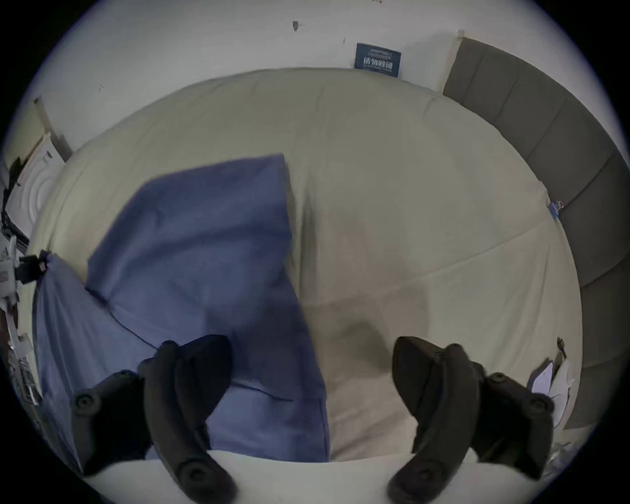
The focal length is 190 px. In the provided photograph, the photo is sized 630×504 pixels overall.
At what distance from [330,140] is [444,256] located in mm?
165

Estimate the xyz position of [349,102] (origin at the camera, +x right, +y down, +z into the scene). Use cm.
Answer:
(5.7, -25.2, 24.4)

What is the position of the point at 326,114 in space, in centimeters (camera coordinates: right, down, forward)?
(1.7, -19.4, 21.5)

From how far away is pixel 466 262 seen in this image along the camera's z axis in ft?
0.424

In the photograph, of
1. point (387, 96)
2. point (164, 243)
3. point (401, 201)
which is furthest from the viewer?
point (387, 96)

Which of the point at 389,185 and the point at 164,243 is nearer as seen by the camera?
the point at 164,243

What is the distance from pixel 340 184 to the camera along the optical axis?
15.4cm

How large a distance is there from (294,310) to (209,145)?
0.689ft

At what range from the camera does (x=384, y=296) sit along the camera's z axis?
11.7cm

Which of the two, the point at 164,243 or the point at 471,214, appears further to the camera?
the point at 471,214

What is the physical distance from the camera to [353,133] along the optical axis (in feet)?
0.634

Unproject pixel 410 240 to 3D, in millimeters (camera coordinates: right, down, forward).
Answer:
(75, -10, 135)

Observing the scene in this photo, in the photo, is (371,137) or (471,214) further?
(371,137)

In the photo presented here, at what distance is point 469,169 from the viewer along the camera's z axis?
7.29 inches

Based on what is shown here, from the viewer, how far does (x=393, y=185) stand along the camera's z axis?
15.8 centimetres

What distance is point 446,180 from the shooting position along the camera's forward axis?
0.169m

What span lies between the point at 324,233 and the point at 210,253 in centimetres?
8.6

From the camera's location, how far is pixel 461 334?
0.345ft

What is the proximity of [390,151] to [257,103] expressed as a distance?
230mm

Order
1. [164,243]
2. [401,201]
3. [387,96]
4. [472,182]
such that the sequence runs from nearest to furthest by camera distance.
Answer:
[164,243] < [401,201] < [472,182] < [387,96]

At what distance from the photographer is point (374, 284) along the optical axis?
0.120 meters

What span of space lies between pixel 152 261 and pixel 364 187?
0.638 feet

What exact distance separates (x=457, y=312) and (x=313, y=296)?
113 mm
